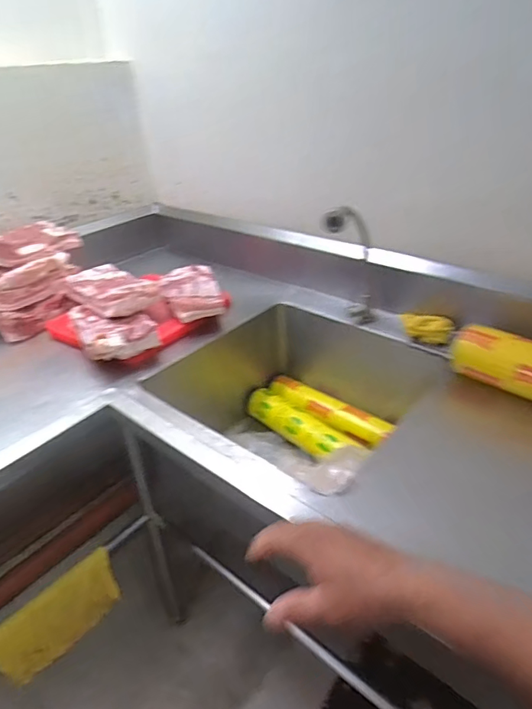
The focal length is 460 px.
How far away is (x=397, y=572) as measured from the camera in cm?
37.2

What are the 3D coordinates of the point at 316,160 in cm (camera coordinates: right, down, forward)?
(13.7, -52.5, 124.5)

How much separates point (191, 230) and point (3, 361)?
2.435 ft

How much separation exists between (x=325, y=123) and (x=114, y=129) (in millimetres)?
683

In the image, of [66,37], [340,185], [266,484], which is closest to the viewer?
[266,484]

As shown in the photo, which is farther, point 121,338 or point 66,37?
point 66,37

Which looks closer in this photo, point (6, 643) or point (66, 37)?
point (6, 643)

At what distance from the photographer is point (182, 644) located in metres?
1.35

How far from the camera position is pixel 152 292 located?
3.720 feet

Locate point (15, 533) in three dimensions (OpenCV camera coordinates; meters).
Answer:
(-0.871, 0.624, 1.602)

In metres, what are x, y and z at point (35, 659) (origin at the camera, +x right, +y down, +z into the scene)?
(-0.501, 0.663, 1.002)

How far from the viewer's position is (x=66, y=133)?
132.4 cm

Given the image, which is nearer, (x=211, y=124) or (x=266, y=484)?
(x=266, y=484)

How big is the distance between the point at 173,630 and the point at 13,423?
2.824 ft

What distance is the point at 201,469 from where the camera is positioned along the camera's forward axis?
29.12 inches

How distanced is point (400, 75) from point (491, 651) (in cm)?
99.8

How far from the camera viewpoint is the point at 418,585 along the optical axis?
368 mm

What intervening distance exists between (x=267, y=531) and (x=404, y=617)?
0.15 metres

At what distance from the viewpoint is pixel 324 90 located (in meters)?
1.14

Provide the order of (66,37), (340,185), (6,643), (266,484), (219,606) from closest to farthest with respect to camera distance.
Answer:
1. (266,484)
2. (6,643)
3. (340,185)
4. (219,606)
5. (66,37)

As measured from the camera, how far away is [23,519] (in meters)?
1.62

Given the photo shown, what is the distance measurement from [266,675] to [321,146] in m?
1.43

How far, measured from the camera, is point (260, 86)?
1.25 metres
